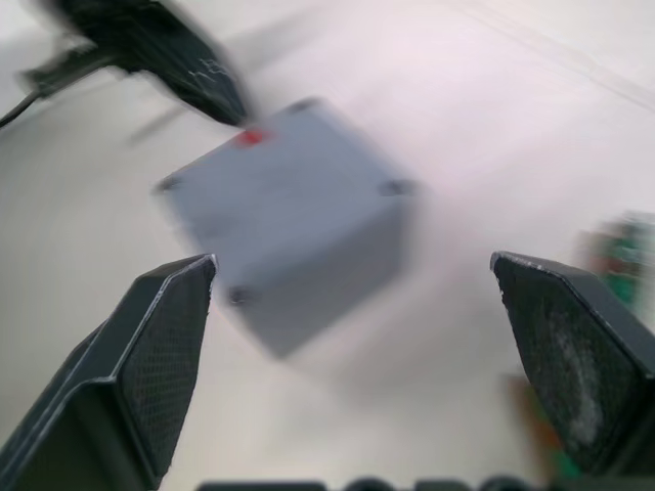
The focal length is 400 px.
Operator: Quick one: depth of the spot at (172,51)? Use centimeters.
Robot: The camera is 17.8 centimeters from the spot at (172,51).
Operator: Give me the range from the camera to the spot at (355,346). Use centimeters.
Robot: It's about 16.8 centimeters away.
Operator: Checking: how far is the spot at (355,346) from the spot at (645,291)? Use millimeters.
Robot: Somewhere around 121 millimeters.
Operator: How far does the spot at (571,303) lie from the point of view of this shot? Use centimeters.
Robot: The camera is 7.0 centimeters from the spot at (571,303).
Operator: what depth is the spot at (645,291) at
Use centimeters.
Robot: It's roughly 16.1 centimeters from the lens.
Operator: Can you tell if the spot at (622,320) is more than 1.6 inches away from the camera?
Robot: yes
